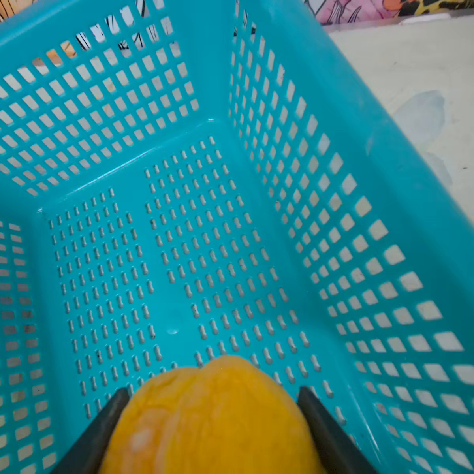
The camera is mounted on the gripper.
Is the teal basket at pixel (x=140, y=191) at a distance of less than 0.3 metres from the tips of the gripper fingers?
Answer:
yes
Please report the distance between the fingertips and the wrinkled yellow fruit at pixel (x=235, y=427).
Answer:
roughly 3.0 centimetres
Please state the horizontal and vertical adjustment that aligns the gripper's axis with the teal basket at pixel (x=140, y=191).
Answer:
6.1 centimetres to the left; 2.7 centimetres up
